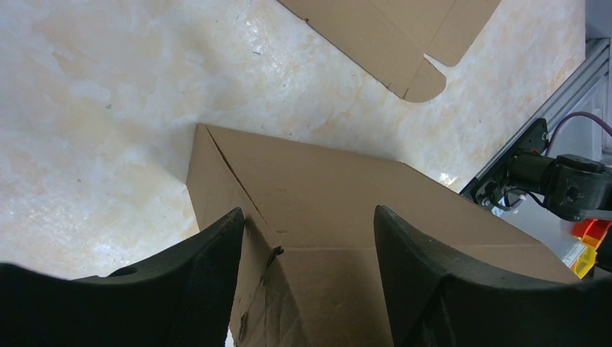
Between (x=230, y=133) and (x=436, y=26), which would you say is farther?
(x=436, y=26)

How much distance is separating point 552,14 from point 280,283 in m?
0.603

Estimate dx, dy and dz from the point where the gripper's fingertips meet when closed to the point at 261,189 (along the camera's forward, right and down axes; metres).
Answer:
(0.035, -0.029, -0.010)

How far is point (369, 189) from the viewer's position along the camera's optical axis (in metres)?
0.256

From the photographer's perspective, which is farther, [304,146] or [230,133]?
[304,146]

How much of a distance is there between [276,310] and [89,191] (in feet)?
0.712

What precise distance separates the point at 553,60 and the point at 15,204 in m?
0.731

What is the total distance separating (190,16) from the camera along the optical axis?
0.248 m

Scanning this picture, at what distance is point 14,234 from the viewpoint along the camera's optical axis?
23.7 centimetres

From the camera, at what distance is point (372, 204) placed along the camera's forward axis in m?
0.225

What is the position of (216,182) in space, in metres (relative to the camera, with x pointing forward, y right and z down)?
(0.212, -0.064, 0.006)

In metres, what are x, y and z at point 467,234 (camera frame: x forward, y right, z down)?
(0.233, 0.117, 0.046)

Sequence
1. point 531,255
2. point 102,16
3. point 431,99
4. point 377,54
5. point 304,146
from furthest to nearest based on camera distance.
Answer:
point 431,99 > point 377,54 > point 304,146 > point 531,255 > point 102,16

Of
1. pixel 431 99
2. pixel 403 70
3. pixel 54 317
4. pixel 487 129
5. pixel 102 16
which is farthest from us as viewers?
pixel 487 129

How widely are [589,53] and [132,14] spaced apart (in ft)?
2.471

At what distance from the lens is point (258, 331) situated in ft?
0.429

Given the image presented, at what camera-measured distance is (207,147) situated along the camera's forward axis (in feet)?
0.787

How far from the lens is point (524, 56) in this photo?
479 mm

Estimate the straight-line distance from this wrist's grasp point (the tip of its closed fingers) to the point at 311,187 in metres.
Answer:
0.066

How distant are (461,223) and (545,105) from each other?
17.91 inches

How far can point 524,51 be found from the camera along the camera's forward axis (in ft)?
1.561

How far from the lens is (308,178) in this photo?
0.229 m

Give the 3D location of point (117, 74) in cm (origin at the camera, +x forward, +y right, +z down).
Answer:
(23.7, -14.9, -7.6)

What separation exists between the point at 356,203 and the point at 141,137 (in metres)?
0.185

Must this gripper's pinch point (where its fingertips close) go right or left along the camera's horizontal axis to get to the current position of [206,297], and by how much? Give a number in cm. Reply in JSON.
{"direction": "left", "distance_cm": 3.1}

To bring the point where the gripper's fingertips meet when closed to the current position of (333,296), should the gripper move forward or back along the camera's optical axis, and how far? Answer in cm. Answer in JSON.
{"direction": "back", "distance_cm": 2.8}
